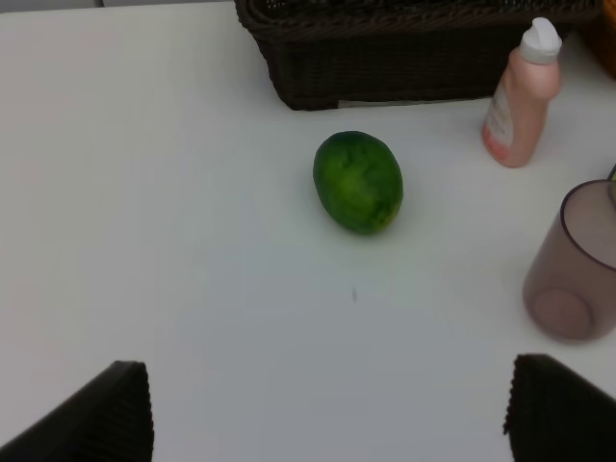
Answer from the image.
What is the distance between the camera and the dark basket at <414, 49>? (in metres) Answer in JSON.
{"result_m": 0.479}
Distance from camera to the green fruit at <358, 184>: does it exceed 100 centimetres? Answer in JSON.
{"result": false}
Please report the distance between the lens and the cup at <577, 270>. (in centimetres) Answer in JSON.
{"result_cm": 33.7}
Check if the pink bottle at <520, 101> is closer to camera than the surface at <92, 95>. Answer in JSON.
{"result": true}
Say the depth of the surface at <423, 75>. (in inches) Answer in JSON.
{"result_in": 19.9}
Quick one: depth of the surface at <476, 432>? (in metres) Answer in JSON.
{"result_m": 0.363}
